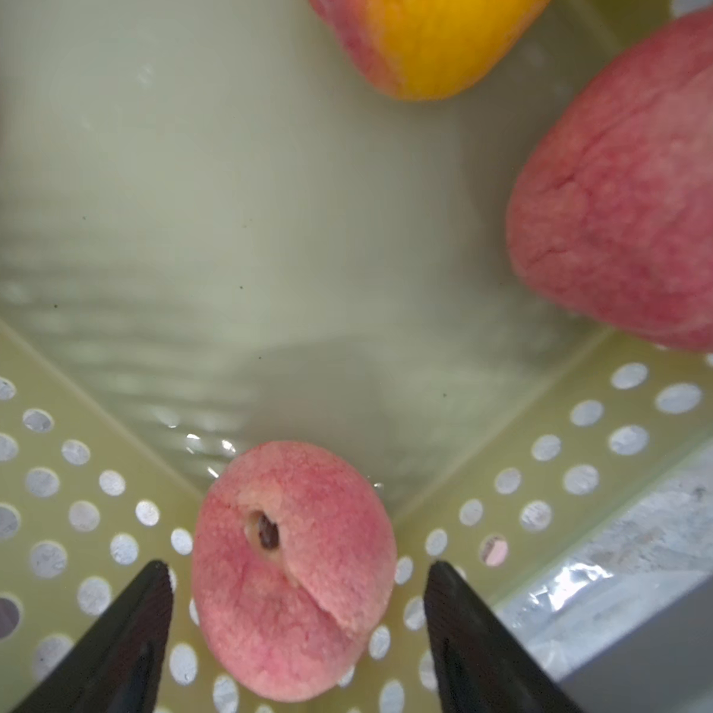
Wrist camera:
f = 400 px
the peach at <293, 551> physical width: 5.8 cm
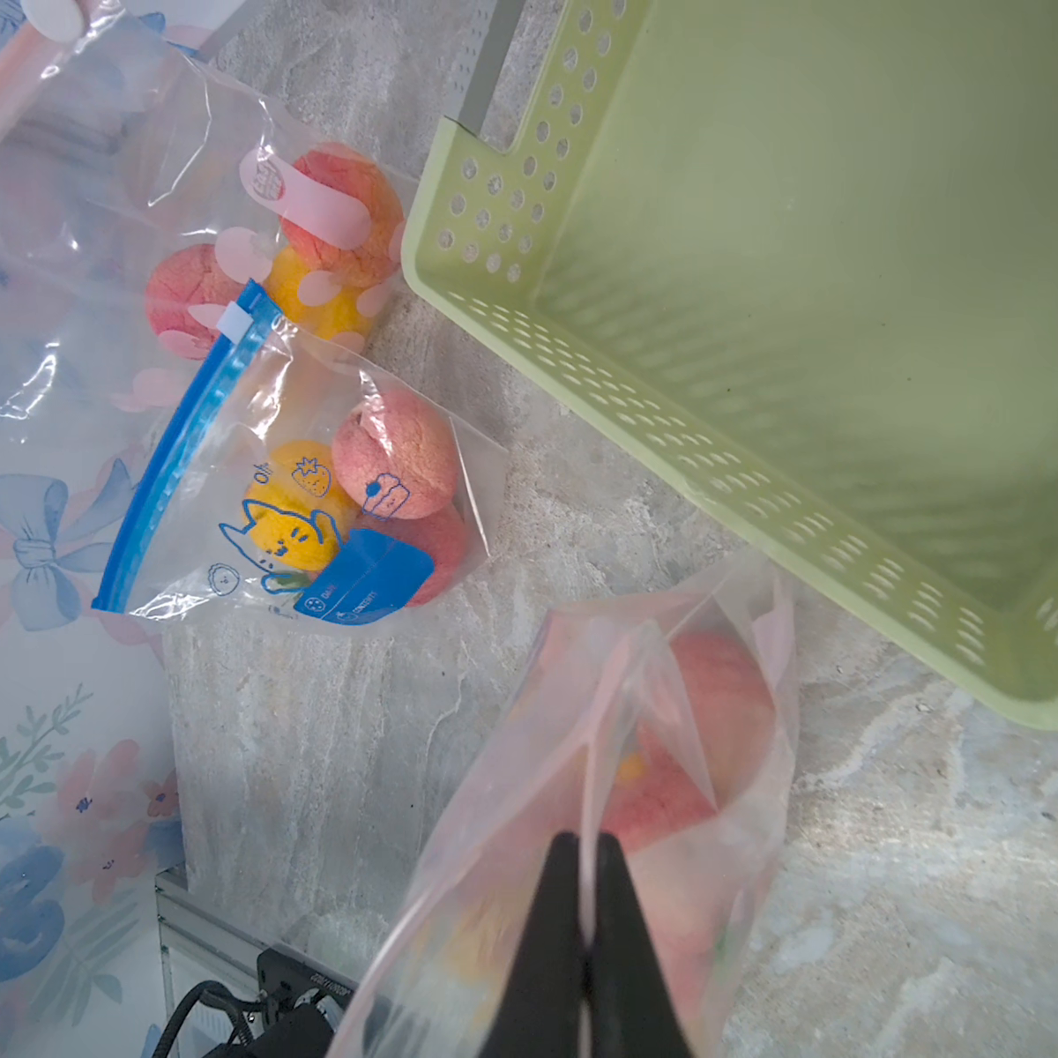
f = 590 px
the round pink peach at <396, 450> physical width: 5.8 cm
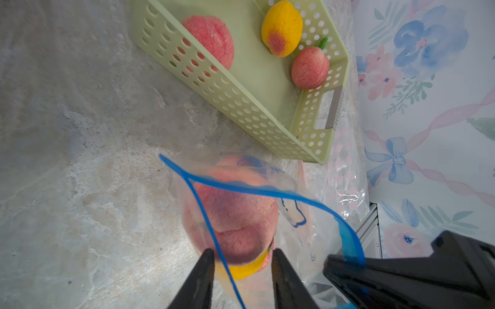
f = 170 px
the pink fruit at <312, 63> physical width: 6.3 cm
